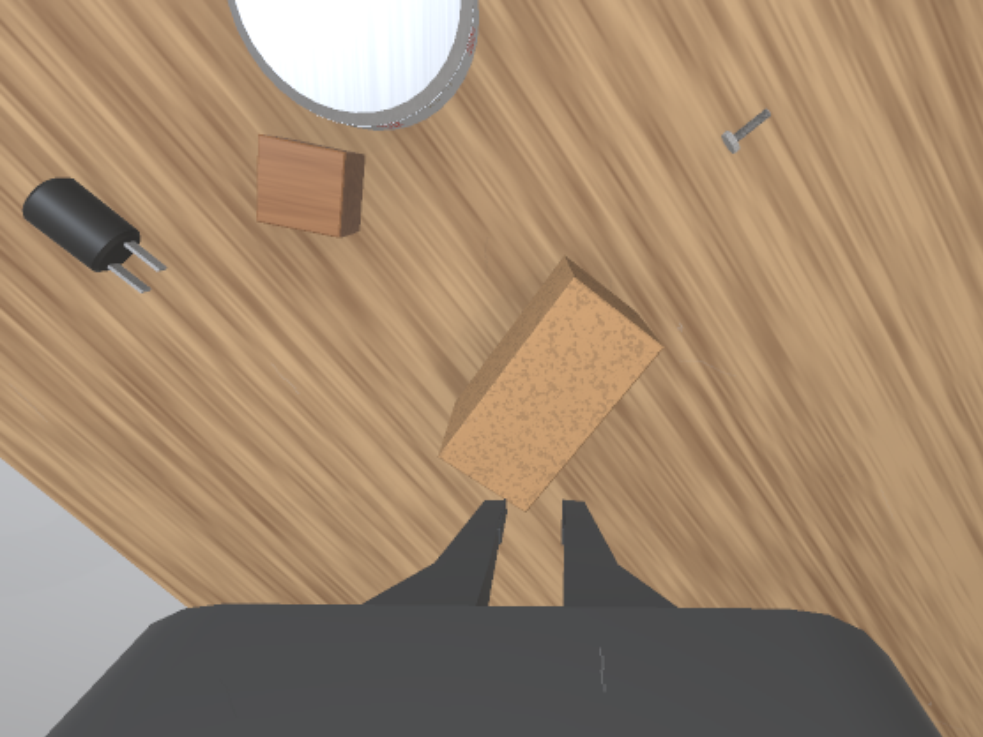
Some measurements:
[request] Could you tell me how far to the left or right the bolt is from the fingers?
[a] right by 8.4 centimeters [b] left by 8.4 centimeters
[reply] a
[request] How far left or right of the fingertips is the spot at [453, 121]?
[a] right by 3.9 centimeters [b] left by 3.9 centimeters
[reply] b
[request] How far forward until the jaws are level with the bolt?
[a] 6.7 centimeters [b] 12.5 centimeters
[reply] b
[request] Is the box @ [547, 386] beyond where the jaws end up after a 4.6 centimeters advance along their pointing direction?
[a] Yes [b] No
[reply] a
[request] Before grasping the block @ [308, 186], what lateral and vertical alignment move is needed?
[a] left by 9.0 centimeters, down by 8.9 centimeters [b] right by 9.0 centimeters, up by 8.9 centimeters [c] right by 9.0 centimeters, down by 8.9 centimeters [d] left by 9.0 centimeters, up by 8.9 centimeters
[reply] d
